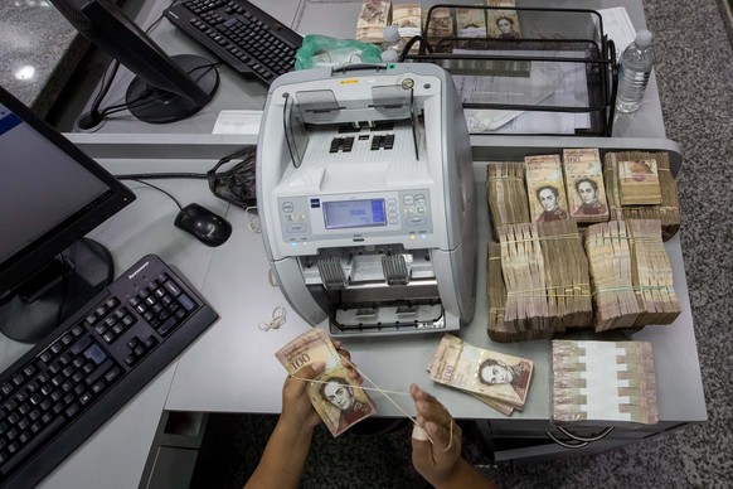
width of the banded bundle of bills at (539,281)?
0.17 metres

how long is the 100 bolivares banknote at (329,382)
0.17 metres

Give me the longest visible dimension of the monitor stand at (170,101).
0.21 metres

